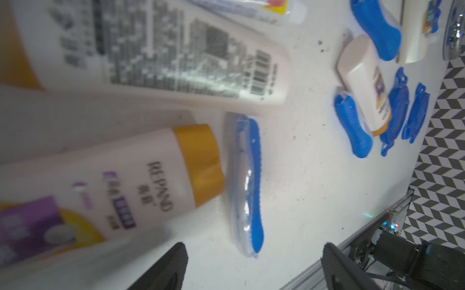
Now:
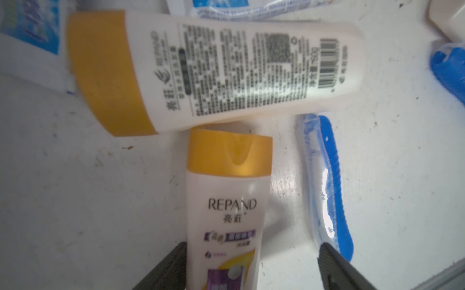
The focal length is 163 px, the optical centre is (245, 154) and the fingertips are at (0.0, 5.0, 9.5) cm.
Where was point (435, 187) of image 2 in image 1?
[326, 195]
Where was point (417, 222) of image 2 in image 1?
[312, 220]
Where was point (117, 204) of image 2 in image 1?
out of view
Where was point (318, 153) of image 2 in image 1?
[245, 152]
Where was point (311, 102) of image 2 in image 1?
[243, 104]
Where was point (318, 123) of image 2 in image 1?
[247, 125]
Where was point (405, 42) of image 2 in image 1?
[321, 80]
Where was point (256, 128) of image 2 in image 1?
[190, 117]
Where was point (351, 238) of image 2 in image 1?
[262, 230]
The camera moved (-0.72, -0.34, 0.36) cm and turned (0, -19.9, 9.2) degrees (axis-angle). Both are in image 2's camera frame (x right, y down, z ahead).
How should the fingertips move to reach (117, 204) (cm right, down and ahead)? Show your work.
In image 1: out of view, so can't triangulate
Depth by eye ≈ 8.3 cm
Right of the camera = (x - centre x) * depth / focal length = (117 - 245) * 8.3 / 163 = -6.5 cm
Down from the camera = (y - centre y) * depth / focal length = (204 - 154) * 8.3 / 163 = 2.5 cm
Offset = (right, down, depth) - fingertips = (-6.5, 2.5, 8.3) - (0.0, 5.0, 9.5) = (-6.5, -2.5, -1.2) cm
If I closed now, would that point be between the fingertips? no
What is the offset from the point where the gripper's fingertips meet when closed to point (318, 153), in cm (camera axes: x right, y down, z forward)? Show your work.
In image 1: (245, 152)
Lens distortion: small
Without the rotation = (245, 152) rotated by (0, 19.9, -9.2) degrees = (303, 147)
Disparity in x = 303 - 318 = -15 px
Pixels from centre = 303 - 245 = 58 px
Depth = (focal length * move right - pixels from centre * move ahead) / disparity = (163 * (-0.72) - 58 * 0.36) / (-15) = (-117.36 - 20.88) / (-15) = -138.24 / (-15) = 9.2 cm
Right of the camera = (x - centre x) * depth / focal length = (318 - 245) * 9.2 / 163 = 4.1 cm
Down from the camera = (y - centre y) * depth / focal length = (153 - 154) * 9.2 / 163 = -0.1 cm
Offset = (right, down, depth) - fingertips = (4.1, -0.1, 9.2) - (0.0, 5.0, 9.5) = (4.1, -5.1, -0.3) cm
If I closed now, would that point be between the fingertips? no
